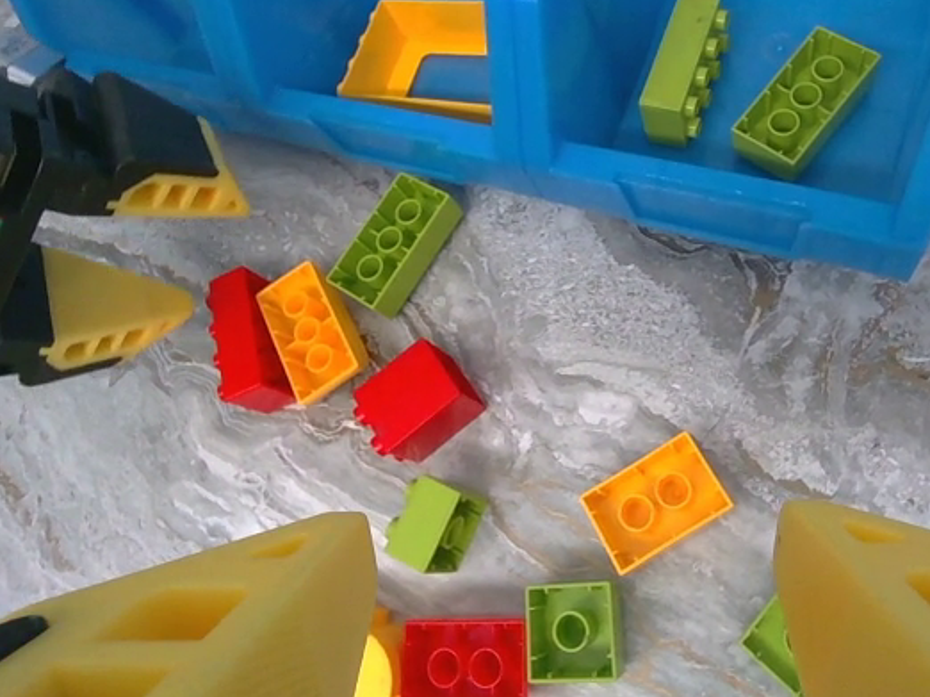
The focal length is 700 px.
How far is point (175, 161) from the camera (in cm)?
24.7
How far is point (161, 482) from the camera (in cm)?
33.3
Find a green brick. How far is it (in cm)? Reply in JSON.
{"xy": [818, 88], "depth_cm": 29.5}
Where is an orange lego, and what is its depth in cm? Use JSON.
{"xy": [667, 494], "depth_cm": 25.6}
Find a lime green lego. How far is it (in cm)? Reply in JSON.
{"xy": [695, 40], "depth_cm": 30.8}
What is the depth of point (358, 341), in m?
0.32
